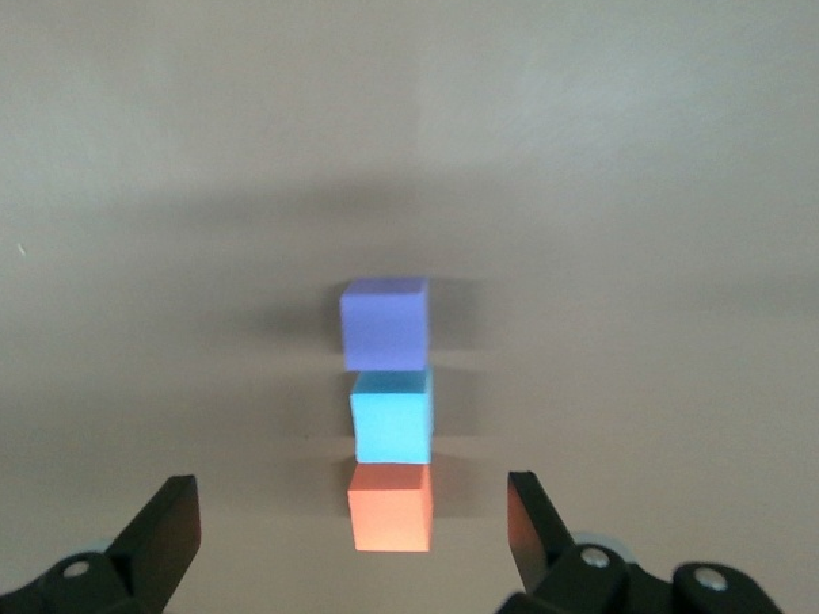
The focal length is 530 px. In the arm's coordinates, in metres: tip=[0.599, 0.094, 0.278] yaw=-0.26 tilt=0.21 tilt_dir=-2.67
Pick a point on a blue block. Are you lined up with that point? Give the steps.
Blue block: pixel (383, 309)
Spot straight below the gripper: (418, 298)
Offset right in the image ≈ -0.026 m
Offset up in the image ≈ -0.009 m
Image right, in the arm's axes = (cos(yaw), sin(yaw)) = (cos(-0.26), sin(-0.26)) = (0.966, -0.257)
Image up, in the arm's axes = (-sin(yaw), cos(yaw)) = (0.257, 0.966)
Move = offset right · image right + offset up · image up = -0.026 · (0.966, -0.257) + (-0.009) · (0.257, 0.966) = (-0.027, -0.002) m
Target = tip + move = (0.599, 0.094) + (-0.027, -0.002) = (0.572, 0.092) m
Length of the move = √((-0.027)² + (-0.002)²) = 0.027 m
Lined up (within 0.02 m)? 0.027 ≥ 0.02, so no
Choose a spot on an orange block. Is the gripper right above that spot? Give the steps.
Orange block: pixel (389, 495)
Spot straight below the gripper: (418, 298)
Offset right in the image ≈ -0.022 m
Offset up in the image ≈ -0.168 m
Image right, in the arm's axes = (cos(yaw), sin(yaw)) = (cos(-0.26), sin(-0.26)) = (0.966, -0.257)
Image up, in the arm's axes = (-sin(yaw), cos(yaw)) = (0.257, 0.966)
Move = offset right · image right + offset up · image up = -0.022 · (0.966, -0.257) + (-0.168) · (0.257, 0.966) = (-0.064, -0.157) m
Target = tip + move = (0.599, 0.094) + (-0.064, -0.157) = (0.535, -0.063) m
Length of the move = √((-0.064)² + (-0.157)²) = 0.170 m
Lined up (within 0.02 m)? 0.170 ≥ 0.02, so no
